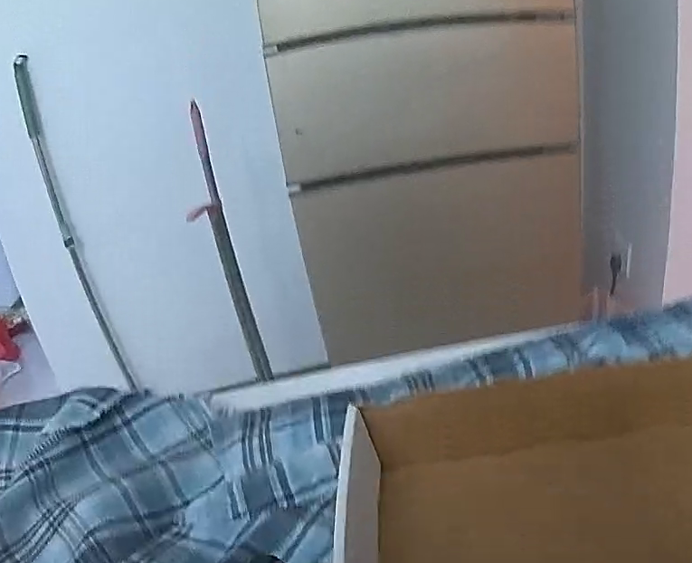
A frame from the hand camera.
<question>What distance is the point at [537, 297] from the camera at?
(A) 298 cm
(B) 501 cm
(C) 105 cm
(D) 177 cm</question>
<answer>C</answer>
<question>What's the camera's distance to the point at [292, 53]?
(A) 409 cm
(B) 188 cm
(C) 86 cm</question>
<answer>C</answer>
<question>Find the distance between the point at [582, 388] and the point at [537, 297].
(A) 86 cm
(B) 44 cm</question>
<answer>A</answer>
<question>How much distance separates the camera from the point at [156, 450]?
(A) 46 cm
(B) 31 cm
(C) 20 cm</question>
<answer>B</answer>
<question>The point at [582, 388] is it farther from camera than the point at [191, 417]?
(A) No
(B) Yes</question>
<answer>A</answer>
